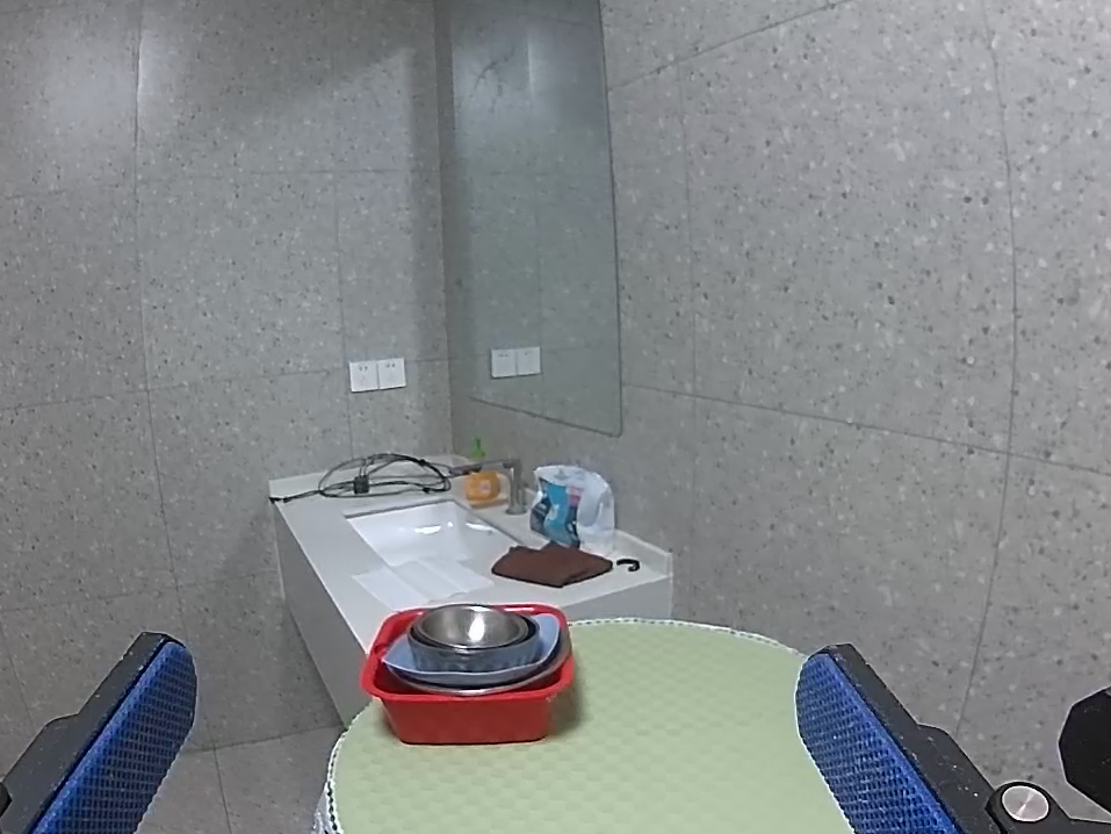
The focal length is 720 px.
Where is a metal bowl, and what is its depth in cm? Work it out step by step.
Pixel: (461, 630)
Opposite edges: (410, 630), (534, 630)
Size in the image = 534 - 410 = 124 px
True size ≈ 13.6 cm
Distance = focal length * true size / size in the image = 720 * 13.6 / 124 = 79.0 cm
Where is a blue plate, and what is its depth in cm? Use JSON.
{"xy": [403, 661], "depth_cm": 72.1}
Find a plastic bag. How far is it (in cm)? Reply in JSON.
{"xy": [570, 509], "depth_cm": 147.2}
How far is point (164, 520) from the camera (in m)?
1.979
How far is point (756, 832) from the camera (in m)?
0.527
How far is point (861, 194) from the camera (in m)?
0.815
